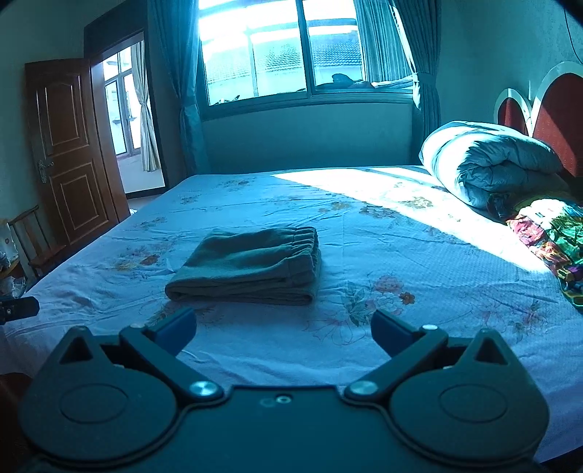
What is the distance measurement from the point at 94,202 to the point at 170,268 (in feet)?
7.133

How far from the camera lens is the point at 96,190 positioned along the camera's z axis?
2132mm

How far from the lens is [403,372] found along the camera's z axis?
0.062m

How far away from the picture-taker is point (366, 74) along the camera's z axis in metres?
1.890

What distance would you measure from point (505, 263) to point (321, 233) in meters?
0.492

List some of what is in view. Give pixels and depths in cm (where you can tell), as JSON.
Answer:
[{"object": "colourful cloth", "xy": [550, 233]}, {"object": "red headboard", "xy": [557, 112]}, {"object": "wooden door", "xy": [69, 153], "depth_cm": 173.7}, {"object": "chair", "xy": [32, 237]}, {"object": "rolled duvet", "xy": [488, 163], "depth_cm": 70.7}]

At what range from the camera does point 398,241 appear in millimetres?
633

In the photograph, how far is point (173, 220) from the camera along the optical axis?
97.8cm

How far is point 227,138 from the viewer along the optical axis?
1.899m

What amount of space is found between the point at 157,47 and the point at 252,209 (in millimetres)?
1826

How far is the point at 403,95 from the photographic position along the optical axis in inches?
63.78

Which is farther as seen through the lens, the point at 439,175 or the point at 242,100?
the point at 242,100

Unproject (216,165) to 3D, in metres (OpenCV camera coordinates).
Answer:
(-0.538, -0.638, 1.984)

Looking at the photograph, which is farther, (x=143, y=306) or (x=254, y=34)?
(x=254, y=34)

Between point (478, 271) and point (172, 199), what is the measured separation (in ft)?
4.140

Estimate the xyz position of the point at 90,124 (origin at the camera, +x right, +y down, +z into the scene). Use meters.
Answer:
(-1.884, -1.189, 1.917)

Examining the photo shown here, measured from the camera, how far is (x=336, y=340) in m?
0.391

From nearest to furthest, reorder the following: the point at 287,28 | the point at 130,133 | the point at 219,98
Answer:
1. the point at 287,28
2. the point at 219,98
3. the point at 130,133
